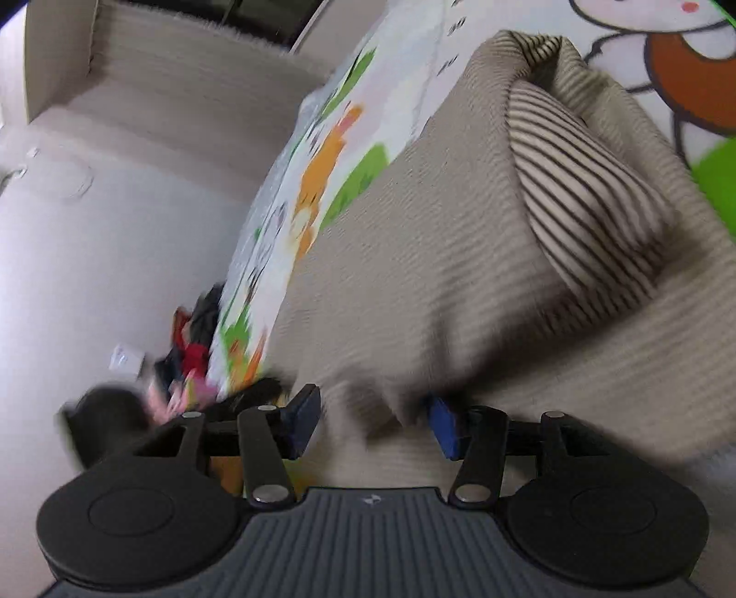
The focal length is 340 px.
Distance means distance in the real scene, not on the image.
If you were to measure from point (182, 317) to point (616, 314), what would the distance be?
5.361 ft

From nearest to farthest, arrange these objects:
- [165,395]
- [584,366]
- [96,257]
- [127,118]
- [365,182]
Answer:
[584,366] → [365,182] → [165,395] → [96,257] → [127,118]

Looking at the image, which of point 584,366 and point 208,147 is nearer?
point 584,366

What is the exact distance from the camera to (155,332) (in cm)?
147.6

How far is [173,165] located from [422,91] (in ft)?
6.645

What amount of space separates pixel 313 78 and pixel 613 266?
2.268 meters

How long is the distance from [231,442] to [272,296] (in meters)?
0.483

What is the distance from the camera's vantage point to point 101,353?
128.3 cm

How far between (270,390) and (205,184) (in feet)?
6.618

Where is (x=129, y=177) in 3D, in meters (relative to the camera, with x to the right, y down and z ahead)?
(-1.434, -0.799, 1.550)

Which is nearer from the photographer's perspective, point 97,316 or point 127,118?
point 97,316

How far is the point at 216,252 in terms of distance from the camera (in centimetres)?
177.0

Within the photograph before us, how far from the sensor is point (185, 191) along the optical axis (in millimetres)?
1739

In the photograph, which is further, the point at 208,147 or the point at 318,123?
the point at 208,147

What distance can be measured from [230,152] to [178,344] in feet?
4.582

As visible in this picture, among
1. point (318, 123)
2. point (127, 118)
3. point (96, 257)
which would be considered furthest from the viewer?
point (127, 118)

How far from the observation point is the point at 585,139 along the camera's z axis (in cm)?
7.7

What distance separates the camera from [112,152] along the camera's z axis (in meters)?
1.496

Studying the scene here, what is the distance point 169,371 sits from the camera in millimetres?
1218

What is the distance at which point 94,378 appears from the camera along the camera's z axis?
1.229 metres

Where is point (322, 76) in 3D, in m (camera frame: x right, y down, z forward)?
(-0.304, -1.477, 1.762)

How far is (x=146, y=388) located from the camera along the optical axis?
1.364 metres

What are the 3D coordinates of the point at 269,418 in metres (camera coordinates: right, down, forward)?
(-0.029, 0.031, 0.093)
